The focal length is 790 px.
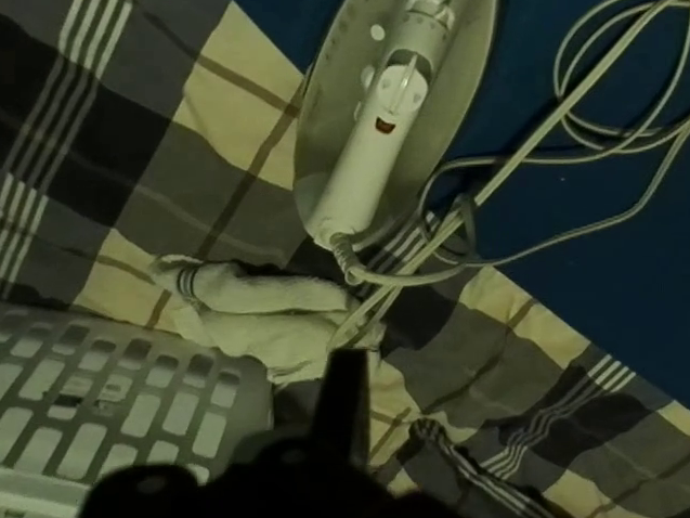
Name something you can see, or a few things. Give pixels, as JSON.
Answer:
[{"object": "thin whitish power cord", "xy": [539, 130]}]

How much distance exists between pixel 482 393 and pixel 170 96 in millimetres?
433

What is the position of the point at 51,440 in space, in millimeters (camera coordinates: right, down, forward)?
(-236, 148, 678)

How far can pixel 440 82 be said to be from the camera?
0.528 m

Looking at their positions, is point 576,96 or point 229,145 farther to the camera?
point 229,145

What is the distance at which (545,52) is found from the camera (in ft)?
1.774

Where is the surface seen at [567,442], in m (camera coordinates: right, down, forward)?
(0.249, 0.206, 0.865)

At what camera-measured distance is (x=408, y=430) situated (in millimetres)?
901

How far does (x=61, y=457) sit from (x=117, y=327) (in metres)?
0.188

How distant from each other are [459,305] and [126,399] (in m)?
0.312

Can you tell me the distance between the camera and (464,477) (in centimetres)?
94.4

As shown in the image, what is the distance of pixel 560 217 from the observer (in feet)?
2.090

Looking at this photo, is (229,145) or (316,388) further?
(316,388)

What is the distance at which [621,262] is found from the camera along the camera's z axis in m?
0.659

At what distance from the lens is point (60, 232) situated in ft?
2.484

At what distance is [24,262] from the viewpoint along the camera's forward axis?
0.802 metres

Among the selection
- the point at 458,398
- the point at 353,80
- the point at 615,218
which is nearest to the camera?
the point at 353,80

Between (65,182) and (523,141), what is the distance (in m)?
0.390
